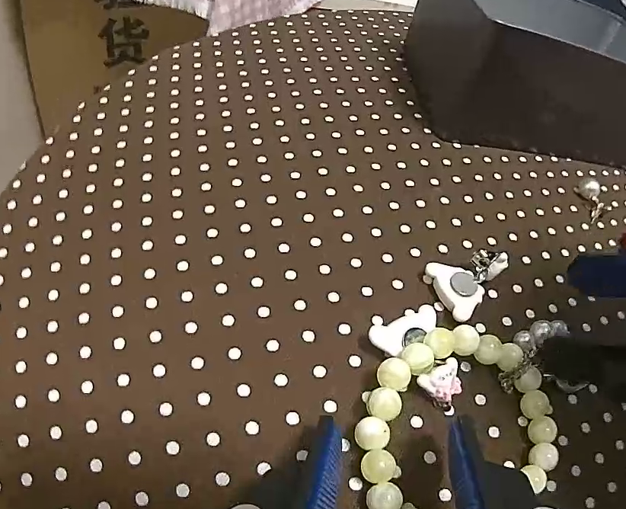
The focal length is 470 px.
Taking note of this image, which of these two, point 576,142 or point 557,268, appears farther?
point 576,142

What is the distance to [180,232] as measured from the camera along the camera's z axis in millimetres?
165

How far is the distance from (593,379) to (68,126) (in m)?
0.236

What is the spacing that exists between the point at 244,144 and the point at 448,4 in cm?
11.9

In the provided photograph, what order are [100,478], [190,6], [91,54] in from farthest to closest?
[91,54] > [190,6] > [100,478]

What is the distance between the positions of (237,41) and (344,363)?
0.669 feet

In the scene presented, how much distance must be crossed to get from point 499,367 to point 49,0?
92.0 cm

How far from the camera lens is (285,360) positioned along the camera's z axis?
0.140 m

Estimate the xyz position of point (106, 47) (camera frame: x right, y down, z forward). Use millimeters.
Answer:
(-400, -393, 770)

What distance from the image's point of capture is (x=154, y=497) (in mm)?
109

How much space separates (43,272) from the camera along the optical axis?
0.148 meters

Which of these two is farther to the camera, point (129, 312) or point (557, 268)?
point (557, 268)

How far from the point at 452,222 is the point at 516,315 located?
0.153ft

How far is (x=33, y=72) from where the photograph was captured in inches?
30.86

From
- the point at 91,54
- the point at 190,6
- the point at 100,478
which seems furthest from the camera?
the point at 91,54

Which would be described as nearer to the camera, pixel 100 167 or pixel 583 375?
pixel 583 375

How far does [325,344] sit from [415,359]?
28mm

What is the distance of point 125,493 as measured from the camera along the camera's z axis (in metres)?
0.109

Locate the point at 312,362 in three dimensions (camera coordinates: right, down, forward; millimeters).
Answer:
(0, 32, 140)

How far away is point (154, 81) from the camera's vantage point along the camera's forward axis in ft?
0.735

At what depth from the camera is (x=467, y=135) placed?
216 millimetres

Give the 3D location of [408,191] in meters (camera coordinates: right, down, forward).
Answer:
(0.039, -0.027, 0.193)

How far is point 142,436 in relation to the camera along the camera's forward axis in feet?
0.392
